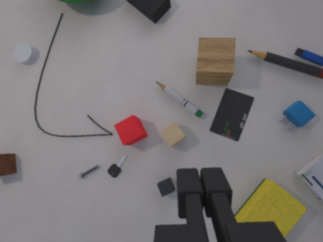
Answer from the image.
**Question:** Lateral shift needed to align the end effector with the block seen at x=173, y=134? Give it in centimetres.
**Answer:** Roughly 1.2 centimetres to the left for the block seen at x=173, y=134.

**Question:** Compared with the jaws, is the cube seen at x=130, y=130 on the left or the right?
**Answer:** Left for the cube seen at x=130, y=130.

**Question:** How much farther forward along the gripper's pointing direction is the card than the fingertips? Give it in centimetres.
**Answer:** Something like 23.9 centimetres.

